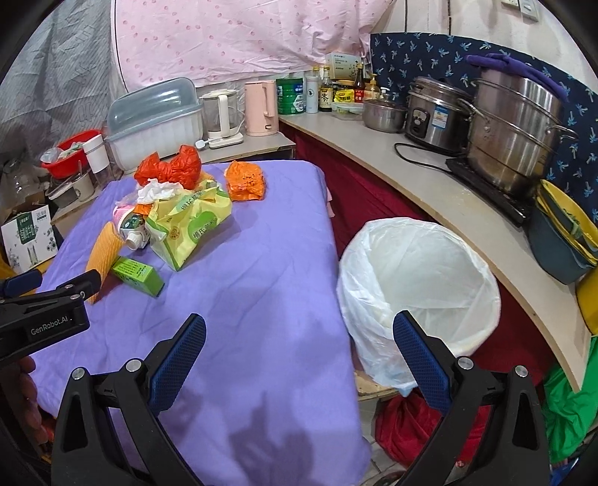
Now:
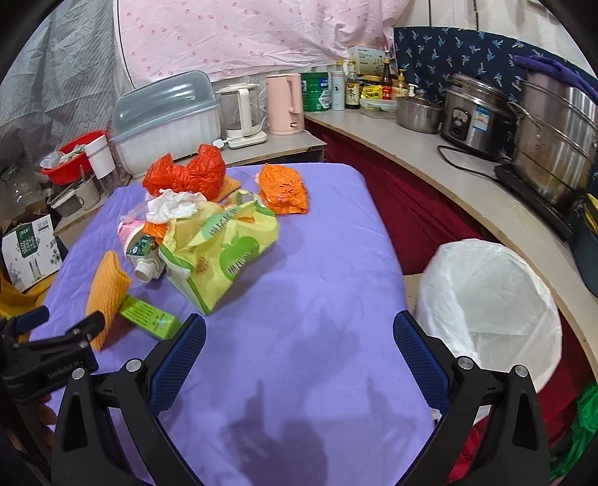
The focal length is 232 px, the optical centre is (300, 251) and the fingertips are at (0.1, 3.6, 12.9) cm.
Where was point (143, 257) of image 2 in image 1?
[133, 230]
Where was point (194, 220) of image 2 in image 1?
[172, 201]
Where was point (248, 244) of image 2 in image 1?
[209, 217]
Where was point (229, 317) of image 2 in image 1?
[193, 272]
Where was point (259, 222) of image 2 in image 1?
[218, 202]
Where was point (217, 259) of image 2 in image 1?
[186, 228]
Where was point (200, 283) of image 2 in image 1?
[173, 245]
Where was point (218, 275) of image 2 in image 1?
[186, 240]
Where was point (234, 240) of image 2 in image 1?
[198, 214]
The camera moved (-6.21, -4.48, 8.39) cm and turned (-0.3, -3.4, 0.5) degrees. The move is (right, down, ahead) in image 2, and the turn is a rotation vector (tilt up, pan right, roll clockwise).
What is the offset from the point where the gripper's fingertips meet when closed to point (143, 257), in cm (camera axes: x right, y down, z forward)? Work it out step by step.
Match in image 1: (133, 230)
Lens distortion: too large to triangulate
Estimated depth ≈ 25.8 cm
Right of the camera ≈ -21.0 cm
Down from the camera ≈ 0.9 cm
From the fingertips = (right, down, depth) − fingertips = (-21.0, 0.9, 25.8) − (0.1, 3.6, 12.9) = (-21.1, -2.7, 12.9) cm
Between the fingers? no
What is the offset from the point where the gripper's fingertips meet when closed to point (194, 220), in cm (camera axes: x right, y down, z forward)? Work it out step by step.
Match in image 1: (172, 201)
Lens distortion: too large to triangulate
Estimated depth ≈ 26.1 cm
Right of the camera ≈ -13.0 cm
Down from the camera ≈ -3.8 cm
From the fingertips = (right, down, depth) − fingertips = (-13.0, -3.8, 26.1) − (0.1, 3.6, 12.9) = (-13.1, -7.4, 13.2) cm
Between the fingers? no
